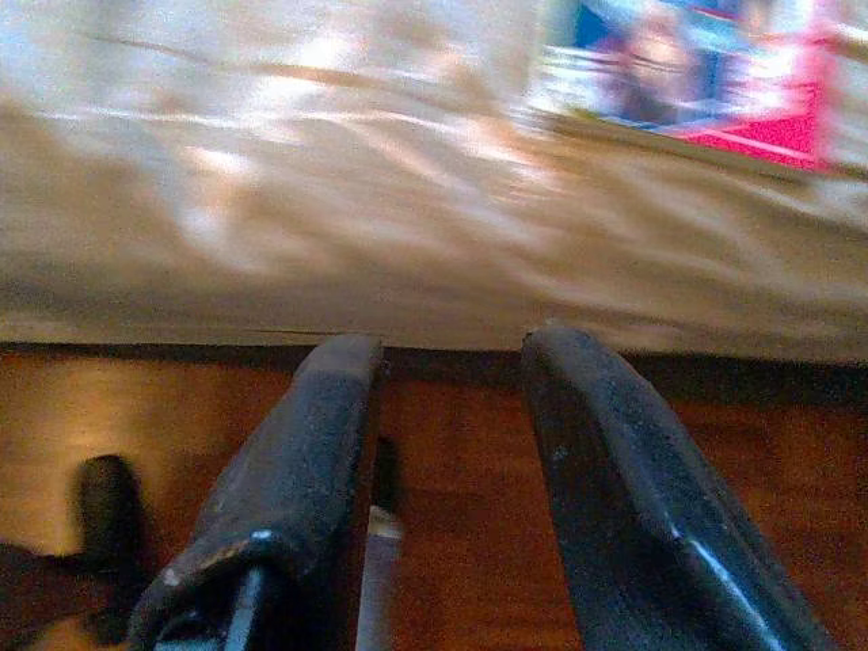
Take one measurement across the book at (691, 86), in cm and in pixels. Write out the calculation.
Actual span ≈ 14.6 cm
Edge pixels: (530, 86), (829, 86)
Apparent span = 829 - 530 = 299 px
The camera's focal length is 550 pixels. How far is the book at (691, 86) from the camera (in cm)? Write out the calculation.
Distance = focal length · actual span / apparent span = 550 · 14.6 / 299 = 26.9 cm
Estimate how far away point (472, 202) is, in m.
0.265
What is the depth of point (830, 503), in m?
0.847
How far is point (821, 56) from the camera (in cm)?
26.2
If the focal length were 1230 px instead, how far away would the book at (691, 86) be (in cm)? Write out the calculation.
Distance = focal length · actual span / apparent span = 1230 · 14.6 / 299 = 60.1 cm
